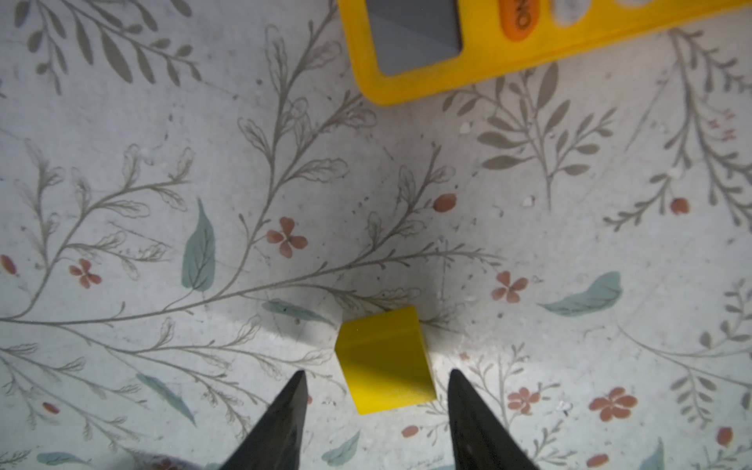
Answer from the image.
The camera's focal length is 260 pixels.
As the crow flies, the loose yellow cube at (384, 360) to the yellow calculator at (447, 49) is 8.9 centimeters.
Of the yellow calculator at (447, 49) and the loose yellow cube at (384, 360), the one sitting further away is the loose yellow cube.
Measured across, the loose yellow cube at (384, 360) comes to 3.0 centimeters.
